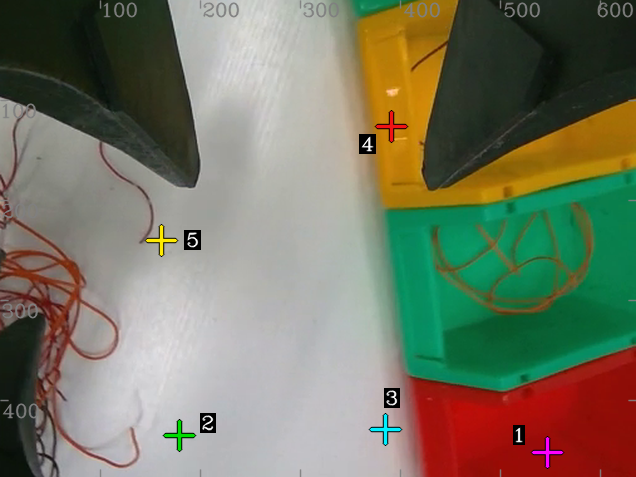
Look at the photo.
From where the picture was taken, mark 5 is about 312 mm away.
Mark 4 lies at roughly 310 mm from the camera.
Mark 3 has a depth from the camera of 384 mm.
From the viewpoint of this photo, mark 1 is 407 mm away.
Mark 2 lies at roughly 335 mm from the camera.
